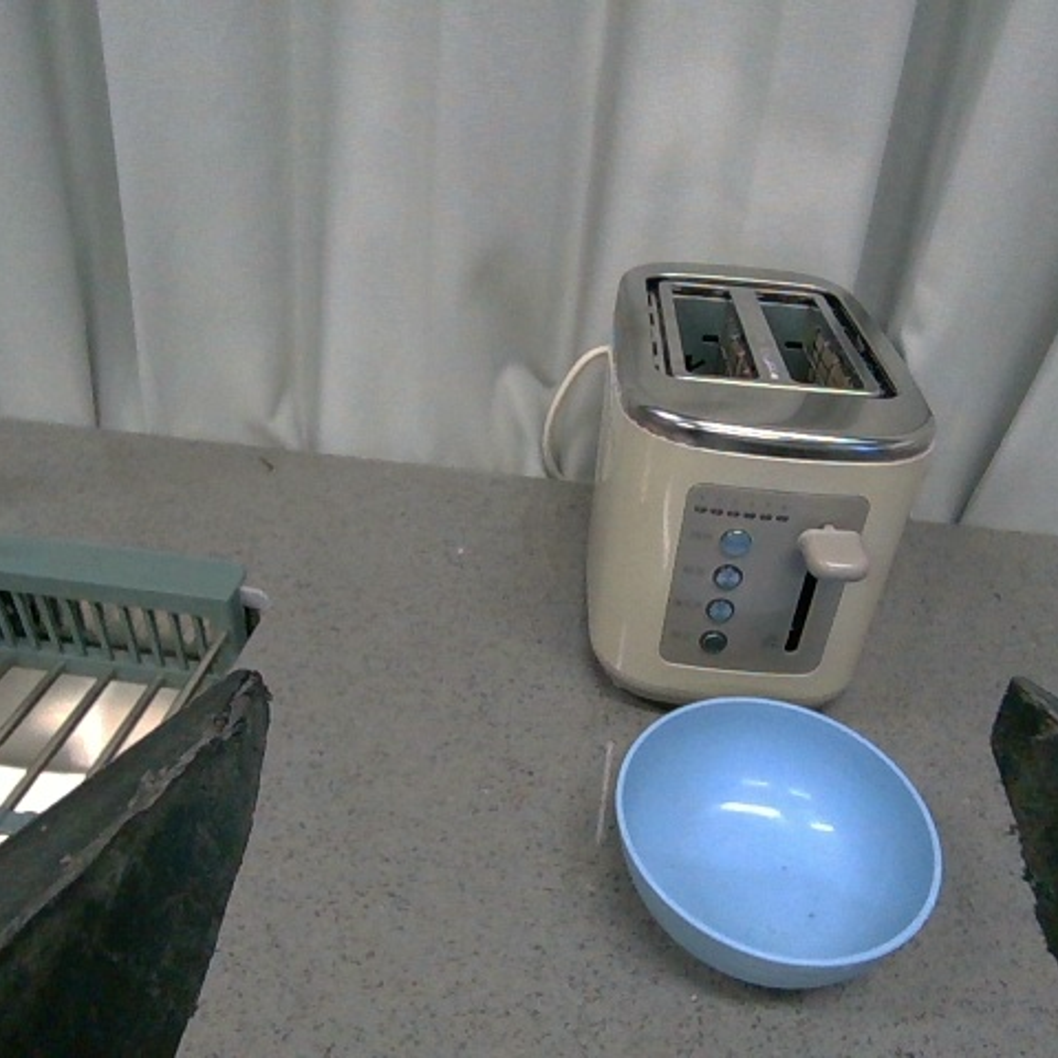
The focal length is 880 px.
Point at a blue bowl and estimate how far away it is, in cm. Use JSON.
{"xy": [779, 834], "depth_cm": 42.0}
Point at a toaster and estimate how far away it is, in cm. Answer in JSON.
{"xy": [757, 472], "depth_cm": 39.7}
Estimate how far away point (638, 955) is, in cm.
36.9
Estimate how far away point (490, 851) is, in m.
0.406
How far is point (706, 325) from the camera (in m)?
0.521
